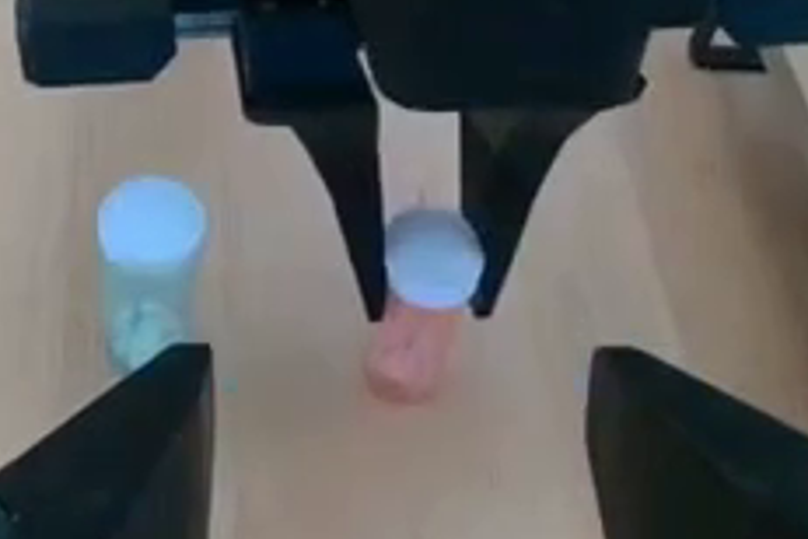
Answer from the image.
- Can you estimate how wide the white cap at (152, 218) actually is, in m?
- Probably around 0.026 metres.
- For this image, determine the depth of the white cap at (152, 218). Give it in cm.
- Estimated at 28.0 centimetres.
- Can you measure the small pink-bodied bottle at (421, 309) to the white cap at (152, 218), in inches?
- Roughly 2.8 inches.
